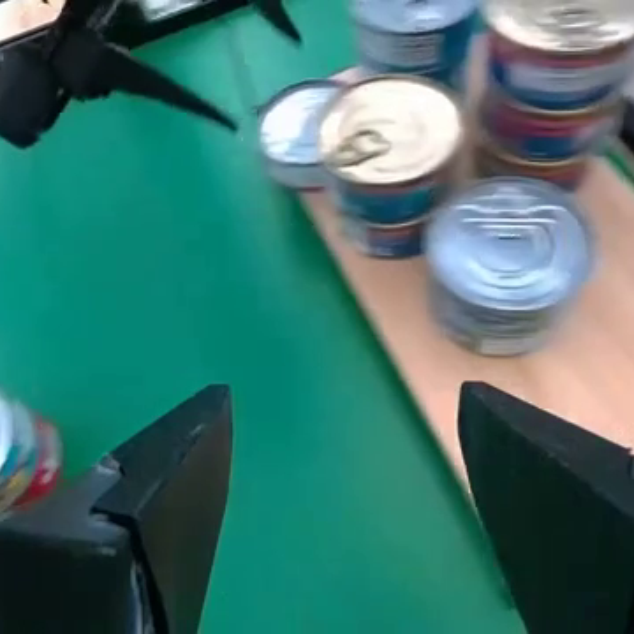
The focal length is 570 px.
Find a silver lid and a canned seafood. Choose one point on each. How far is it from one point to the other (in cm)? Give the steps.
Silver lid: pixel (506, 235), depth ≈ 31.5 cm
Canned seafood: pixel (393, 131), depth ≈ 34.0 cm
Offset in the image plane ≈ 8.7 cm
Depth offset = 34.0 - 31.5 = 2.5 cm
Distance = √(offset in the image plane² + depth offset²) = √(8.7² + 2.5²) = 9.1 cm
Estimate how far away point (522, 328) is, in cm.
30.9
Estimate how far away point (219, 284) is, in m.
0.467
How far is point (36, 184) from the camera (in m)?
0.573
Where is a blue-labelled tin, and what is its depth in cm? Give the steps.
Pixel: (412, 32)
Edge pixels: (358, 45), (469, 45)
Size in pixels = 469 - 358 = 111 px
Real size ≈ 7.2 cm
Distance = focal length · real size / size in pixels = 570 · 7.2 / 111 = 37.0 cm
